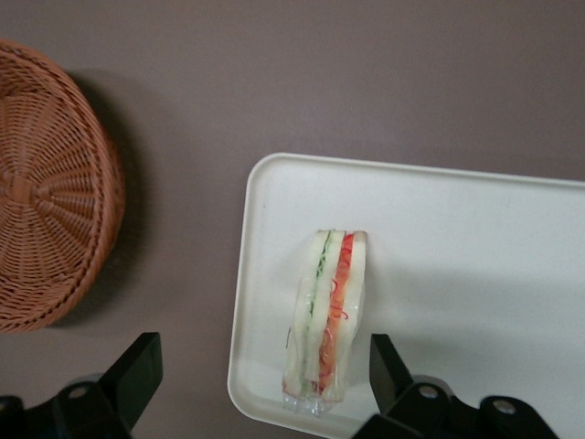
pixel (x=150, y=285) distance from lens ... 38 centimetres
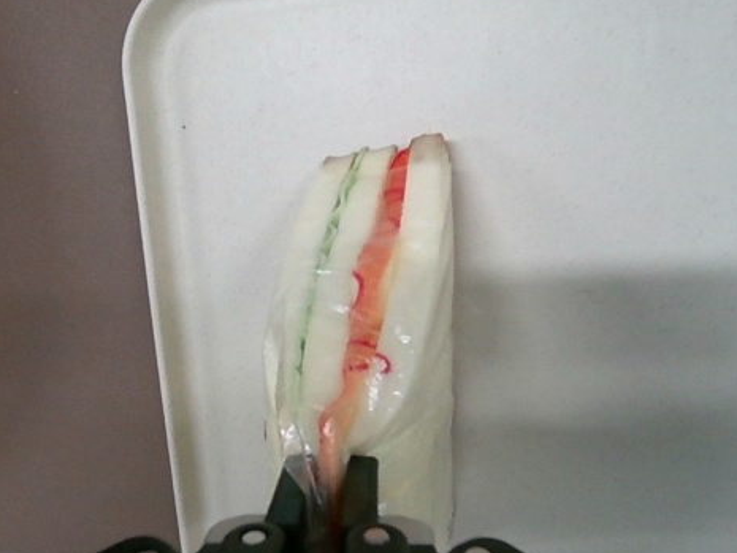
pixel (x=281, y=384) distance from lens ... 16 centimetres
